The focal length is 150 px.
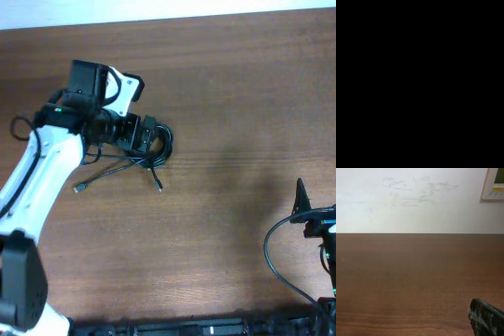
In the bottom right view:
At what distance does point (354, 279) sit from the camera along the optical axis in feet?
1.184

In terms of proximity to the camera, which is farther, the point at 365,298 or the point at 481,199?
the point at 481,199

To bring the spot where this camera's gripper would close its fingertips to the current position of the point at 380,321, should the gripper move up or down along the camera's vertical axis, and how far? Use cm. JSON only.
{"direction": "down", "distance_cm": 9.3}

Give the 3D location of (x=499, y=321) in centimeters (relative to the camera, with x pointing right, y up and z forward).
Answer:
(3.6, -3.2, 7.6)

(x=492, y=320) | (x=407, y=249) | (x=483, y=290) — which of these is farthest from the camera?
(x=407, y=249)

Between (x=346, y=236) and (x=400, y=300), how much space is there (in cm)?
39.4

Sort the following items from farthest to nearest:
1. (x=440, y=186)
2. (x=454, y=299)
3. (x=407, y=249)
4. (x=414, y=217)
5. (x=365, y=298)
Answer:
(x=414, y=217)
(x=440, y=186)
(x=407, y=249)
(x=454, y=299)
(x=365, y=298)

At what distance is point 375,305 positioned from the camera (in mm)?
300

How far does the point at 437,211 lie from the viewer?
2.015ft

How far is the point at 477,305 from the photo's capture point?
0.309 feet

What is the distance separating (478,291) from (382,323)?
0.753 ft

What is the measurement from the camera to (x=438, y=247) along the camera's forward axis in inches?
21.60

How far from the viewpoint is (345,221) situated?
0.572 m

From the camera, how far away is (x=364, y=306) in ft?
0.960

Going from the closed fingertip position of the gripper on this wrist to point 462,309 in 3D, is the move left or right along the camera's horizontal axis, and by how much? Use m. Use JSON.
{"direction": "right", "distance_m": 0.098}

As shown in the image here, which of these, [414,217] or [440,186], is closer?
[440,186]

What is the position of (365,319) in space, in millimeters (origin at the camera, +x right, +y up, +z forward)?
(-100, -125, 268)

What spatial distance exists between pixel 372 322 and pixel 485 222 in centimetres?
58.9

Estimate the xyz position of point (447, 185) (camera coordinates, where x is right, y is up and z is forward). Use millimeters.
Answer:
(99, 243, 572)

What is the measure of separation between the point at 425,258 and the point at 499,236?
0.374 metres

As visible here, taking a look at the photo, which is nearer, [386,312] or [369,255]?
[386,312]

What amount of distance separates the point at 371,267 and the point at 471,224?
455mm

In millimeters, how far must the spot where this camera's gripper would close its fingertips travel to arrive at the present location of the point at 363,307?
233

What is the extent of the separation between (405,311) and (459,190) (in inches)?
19.07

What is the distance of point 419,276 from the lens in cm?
39.5

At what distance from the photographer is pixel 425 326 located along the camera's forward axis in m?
0.273

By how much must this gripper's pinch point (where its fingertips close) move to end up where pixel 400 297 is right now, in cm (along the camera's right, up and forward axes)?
(-2.8, -6.3, 23.3)
